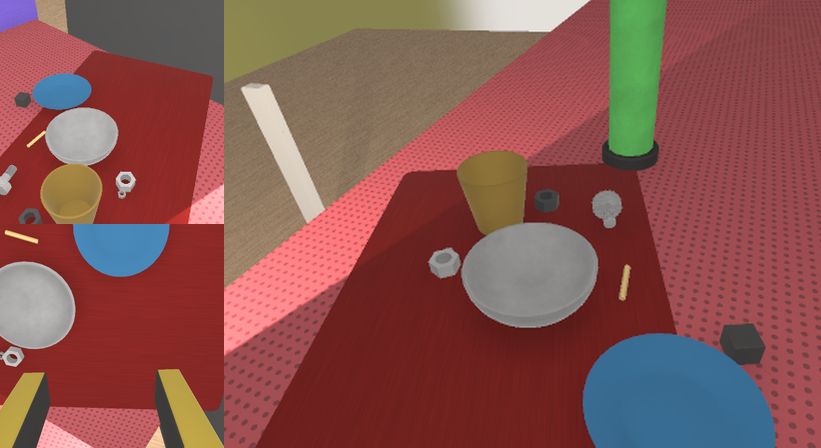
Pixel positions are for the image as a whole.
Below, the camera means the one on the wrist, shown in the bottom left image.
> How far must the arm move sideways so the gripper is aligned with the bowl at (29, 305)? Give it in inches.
left: 5.4 in
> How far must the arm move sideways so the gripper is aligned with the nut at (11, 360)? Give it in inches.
left: 7.2 in
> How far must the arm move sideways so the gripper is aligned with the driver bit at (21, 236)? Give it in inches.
left: 5.3 in
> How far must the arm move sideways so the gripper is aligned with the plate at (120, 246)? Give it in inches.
right: 1.0 in
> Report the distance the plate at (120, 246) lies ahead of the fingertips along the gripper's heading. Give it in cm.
34.3 cm
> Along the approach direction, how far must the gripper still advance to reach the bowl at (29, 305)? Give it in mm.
339 mm
